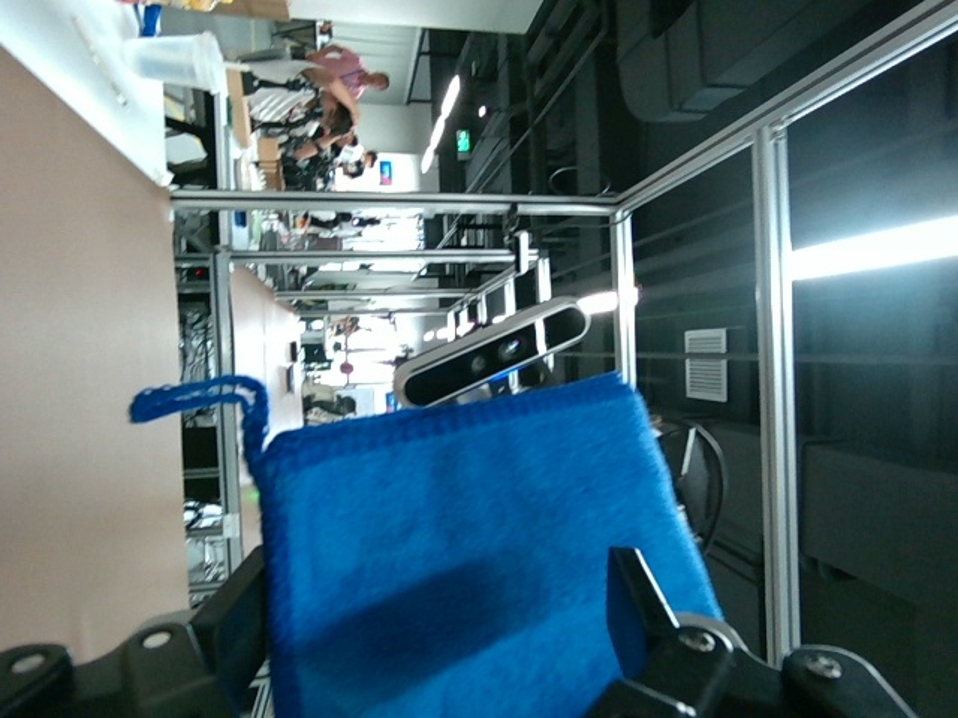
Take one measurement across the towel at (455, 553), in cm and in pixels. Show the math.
True span: about 12.0 cm
Edges: (267, 564), (690, 540)
Span in the image = sqrt((690 - 267)^2 + (564 - 540)^2) = 424 px
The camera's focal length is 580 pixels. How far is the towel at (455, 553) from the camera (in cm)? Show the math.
Distance from the camera = focal length * true span / span in the image = 580 * 12.0 / 424 = 16.4 cm
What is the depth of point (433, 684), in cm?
14.2
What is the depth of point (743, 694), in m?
0.10
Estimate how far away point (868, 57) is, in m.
0.82
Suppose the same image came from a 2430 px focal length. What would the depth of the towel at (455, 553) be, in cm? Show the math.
Distance from the camera = focal length * true span / span in the image = 2430 * 12.0 / 424 = 68.8 cm
